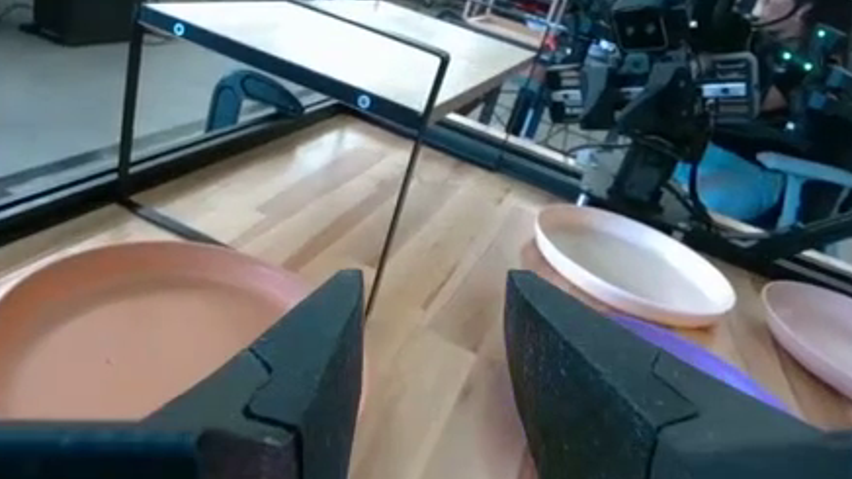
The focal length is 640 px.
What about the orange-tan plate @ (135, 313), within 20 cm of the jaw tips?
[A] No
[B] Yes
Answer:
A
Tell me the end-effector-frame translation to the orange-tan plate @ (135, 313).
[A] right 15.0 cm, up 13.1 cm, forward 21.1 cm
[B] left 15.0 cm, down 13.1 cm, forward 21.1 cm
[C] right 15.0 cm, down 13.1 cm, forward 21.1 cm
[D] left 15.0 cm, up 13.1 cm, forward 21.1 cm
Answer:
B
